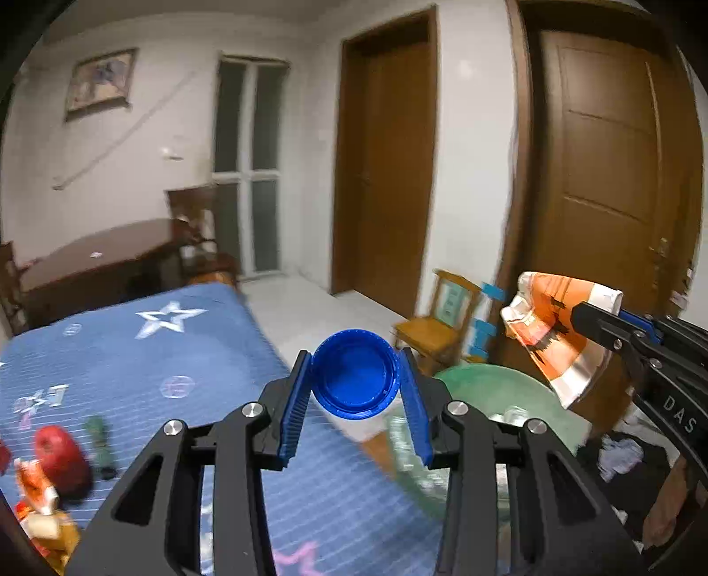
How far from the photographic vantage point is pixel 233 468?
50 millimetres

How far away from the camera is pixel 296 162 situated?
227.3 cm

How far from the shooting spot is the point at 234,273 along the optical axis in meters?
1.817

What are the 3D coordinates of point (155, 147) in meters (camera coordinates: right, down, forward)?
(-1.511, -1.102, 1.396)

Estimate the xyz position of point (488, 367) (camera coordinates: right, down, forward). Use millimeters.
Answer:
(225, 124, 417)

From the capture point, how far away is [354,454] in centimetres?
23.6

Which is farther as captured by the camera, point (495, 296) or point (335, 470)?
point (495, 296)

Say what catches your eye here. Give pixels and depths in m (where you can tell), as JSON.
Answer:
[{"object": "round blue plastic lid", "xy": [354, 375], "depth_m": 0.120}, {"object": "blue star-patterned table", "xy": [155, 355], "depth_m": 0.339}, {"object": "orange wrapper", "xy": [38, 501]}, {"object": "red apple", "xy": [60, 457]}]

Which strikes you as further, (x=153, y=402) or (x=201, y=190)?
(x=201, y=190)

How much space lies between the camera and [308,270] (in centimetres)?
257.7

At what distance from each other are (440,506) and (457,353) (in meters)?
1.298

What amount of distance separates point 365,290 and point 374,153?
44.37 inches

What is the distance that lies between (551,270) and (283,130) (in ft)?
7.670

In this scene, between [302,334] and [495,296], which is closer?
[495,296]

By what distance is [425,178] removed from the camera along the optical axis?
1.572 meters

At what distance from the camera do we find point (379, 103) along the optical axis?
1.677m

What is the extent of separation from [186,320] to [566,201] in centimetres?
155.2

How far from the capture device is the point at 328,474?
0.214 metres
